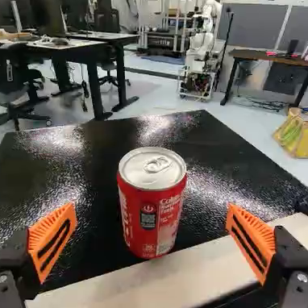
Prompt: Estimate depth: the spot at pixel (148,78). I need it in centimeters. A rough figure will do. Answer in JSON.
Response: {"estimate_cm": 382}

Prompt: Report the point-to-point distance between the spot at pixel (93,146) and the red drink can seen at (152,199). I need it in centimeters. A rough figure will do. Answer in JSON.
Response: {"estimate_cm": 26}

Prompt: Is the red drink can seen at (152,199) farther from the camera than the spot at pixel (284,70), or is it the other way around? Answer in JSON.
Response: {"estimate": "spot at pixel (284,70)"}

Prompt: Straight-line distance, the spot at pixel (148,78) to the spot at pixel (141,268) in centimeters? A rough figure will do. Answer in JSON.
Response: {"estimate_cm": 396}

